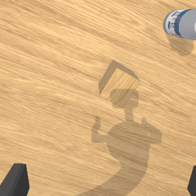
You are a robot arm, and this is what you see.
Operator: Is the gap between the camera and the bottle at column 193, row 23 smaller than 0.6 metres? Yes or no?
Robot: yes
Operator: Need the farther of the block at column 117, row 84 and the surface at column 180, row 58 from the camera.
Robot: the surface at column 180, row 58
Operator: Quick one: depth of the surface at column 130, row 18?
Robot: 0.39 metres
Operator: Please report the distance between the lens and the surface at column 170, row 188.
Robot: 0.54 metres
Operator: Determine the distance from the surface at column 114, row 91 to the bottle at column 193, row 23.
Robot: 0.15 metres
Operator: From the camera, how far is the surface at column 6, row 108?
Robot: 0.44 metres
